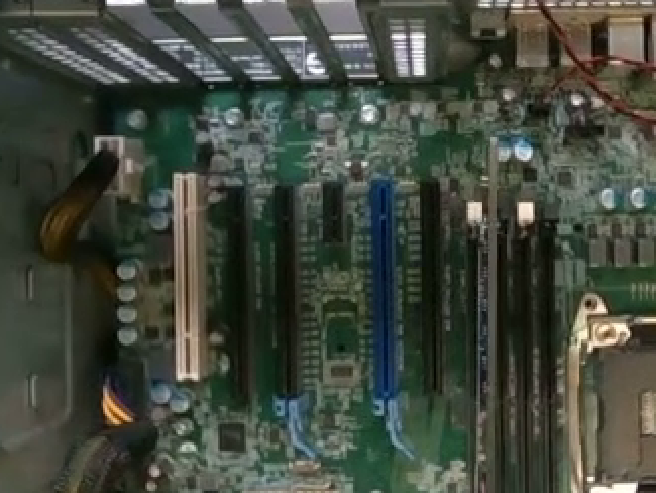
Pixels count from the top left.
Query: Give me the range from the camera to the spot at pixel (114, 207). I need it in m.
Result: Maybe 0.357 metres.
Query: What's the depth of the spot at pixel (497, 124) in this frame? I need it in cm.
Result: Roughly 33.7 centimetres.
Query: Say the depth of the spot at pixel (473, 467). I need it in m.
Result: The spot at pixel (473, 467) sits about 0.338 metres away.
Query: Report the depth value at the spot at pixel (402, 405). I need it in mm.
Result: About 341 millimetres.
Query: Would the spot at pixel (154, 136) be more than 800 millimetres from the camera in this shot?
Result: nope
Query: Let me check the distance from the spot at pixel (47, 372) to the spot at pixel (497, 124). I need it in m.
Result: 0.205 metres
